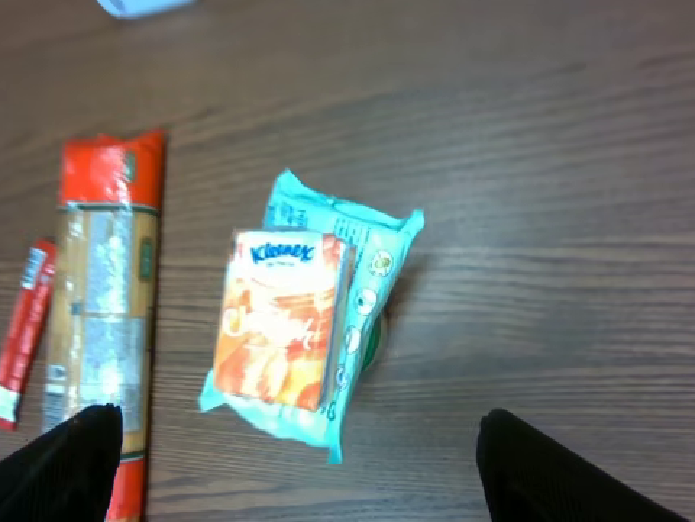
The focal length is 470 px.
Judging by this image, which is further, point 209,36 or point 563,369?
point 209,36

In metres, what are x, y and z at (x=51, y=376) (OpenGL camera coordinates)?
(-0.222, -0.087, -0.331)

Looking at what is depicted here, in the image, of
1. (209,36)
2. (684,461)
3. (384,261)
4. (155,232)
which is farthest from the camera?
(209,36)

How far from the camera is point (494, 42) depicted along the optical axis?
33.5 centimetres

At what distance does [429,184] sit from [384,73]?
3.56 inches

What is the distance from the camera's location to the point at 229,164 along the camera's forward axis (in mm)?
357

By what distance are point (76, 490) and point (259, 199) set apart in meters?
0.288

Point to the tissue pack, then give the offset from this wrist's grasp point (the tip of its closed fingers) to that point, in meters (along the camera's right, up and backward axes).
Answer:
(283,326), offset (-0.018, 0.006, -0.106)

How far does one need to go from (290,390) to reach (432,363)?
0.141 meters

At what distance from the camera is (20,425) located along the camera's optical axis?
360mm

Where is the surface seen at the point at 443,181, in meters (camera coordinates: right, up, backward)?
(0.065, 0.054, -0.329)

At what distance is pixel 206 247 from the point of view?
1.155ft

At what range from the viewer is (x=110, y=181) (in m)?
0.331

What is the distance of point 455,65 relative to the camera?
338 millimetres

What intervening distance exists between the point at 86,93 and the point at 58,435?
40.3 cm

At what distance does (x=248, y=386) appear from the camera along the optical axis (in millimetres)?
204

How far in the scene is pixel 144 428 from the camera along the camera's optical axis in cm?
33.0

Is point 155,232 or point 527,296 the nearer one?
point 527,296
